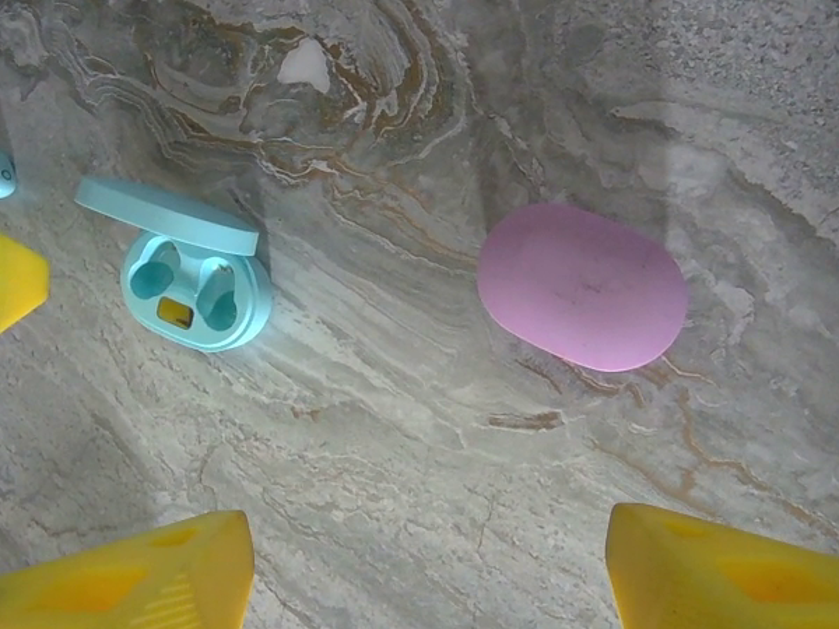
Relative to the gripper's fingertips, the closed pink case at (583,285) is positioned 4.3 cm to the right, 1.9 cm up and 7.0 cm forward.
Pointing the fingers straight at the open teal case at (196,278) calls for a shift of 8.2 cm to the left and 0.5 cm up.
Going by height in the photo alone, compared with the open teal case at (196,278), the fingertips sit lower.
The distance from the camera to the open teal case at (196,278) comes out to 19.5 cm.
